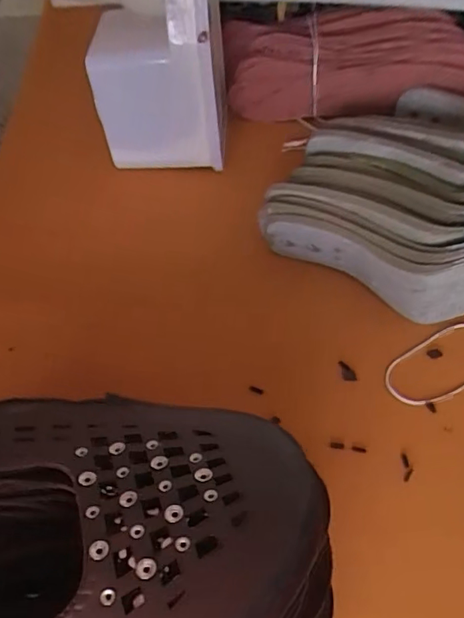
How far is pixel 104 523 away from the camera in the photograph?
22.3cm

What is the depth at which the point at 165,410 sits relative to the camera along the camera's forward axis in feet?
0.945

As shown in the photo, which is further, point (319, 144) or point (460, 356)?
point (319, 144)

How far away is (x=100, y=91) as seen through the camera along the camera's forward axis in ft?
1.616

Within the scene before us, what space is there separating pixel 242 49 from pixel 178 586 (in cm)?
53.8

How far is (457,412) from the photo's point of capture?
38.2cm

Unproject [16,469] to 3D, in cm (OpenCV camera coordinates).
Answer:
(-10.7, 8.0, 25.1)

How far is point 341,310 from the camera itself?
450mm

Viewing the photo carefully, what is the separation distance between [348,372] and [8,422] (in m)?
0.242

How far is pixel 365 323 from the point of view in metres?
0.432

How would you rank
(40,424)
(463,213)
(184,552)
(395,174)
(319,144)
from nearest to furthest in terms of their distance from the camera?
(184,552), (40,424), (463,213), (395,174), (319,144)

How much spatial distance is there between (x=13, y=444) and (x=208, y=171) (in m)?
0.366

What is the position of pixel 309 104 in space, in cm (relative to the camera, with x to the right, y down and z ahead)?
(8.1, -21.2, 58.7)

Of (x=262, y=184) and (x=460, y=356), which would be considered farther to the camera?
(x=262, y=184)

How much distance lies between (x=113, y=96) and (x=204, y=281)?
182 mm

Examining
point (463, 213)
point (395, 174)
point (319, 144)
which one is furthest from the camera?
point (319, 144)

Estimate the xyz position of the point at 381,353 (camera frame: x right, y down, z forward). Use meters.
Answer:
(0.116, 0.036, 0.413)

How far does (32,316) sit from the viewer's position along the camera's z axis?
0.463 m

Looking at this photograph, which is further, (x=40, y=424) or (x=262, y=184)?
(x=262, y=184)

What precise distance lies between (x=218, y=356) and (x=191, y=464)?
9.30 inches

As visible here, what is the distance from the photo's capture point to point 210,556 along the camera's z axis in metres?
0.204

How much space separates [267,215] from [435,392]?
0.638 feet

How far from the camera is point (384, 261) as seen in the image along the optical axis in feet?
1.338
